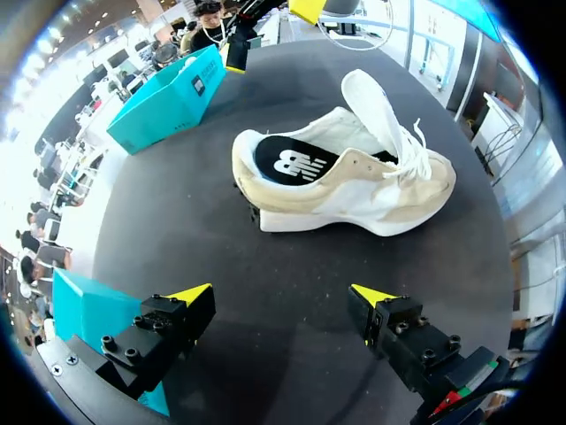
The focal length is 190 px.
between pixel (x=325, y=280) and pixel (x=249, y=142) which is further from camera
A. pixel (x=325, y=280)
B. pixel (x=249, y=142)
Answer:
A.
How far off is pixel (x=274, y=186) from whoever took this picture?
A. 0.08 metres
B. 0.04 metres
C. 0.34 metres
D. 0.17 metres
Answer:
D.
What distance is pixel (x=329, y=183) from the camera at?
A. 0.32 metres
B. 0.16 metres
Answer:
B.
Depth to pixel (x=347, y=171), please.
A. 0.15 metres
B. 0.07 metres
C. 0.10 metres
Answer:
A.
Tell me the distance between the camera and pixel (x=350, y=359).
A. 0.16 metres
B. 0.24 metres
Answer:
A.
How far away from the viewer does pixel (x=141, y=174) sit?
A. 0.37 metres
B. 0.63 metres
Answer:
A.
Please give distance of pixel (x=249, y=142) from pixel (x=347, y=171).
A. 0.02 metres
B. 0.09 metres
C. 0.05 metres
D. 0.18 metres
Answer:
B.
